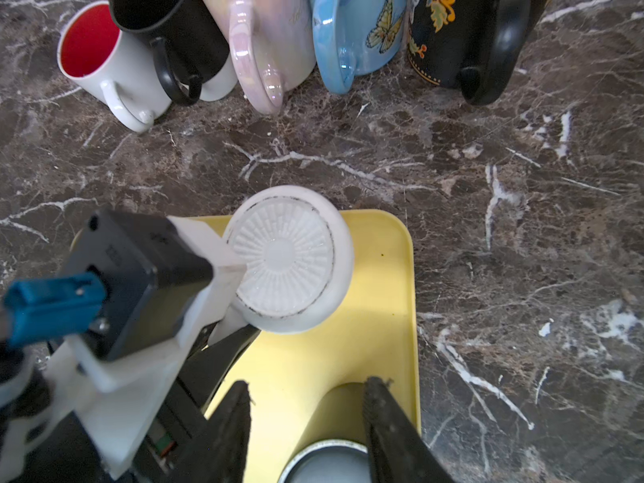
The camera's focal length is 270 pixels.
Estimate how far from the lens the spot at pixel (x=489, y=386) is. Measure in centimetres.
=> approximately 21.9 centimetres
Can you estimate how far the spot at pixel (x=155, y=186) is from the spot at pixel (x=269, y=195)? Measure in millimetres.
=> approximately 216 millimetres
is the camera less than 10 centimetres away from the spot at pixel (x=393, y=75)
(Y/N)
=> N
